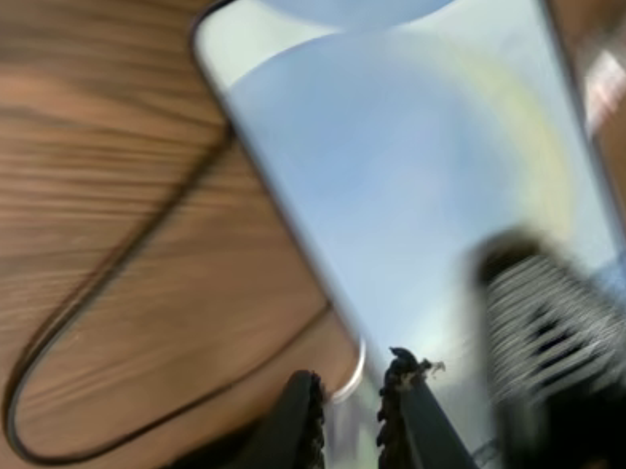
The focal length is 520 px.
How far away is the phone from the hand's fingertips? Report lengths in mm.
65 mm.
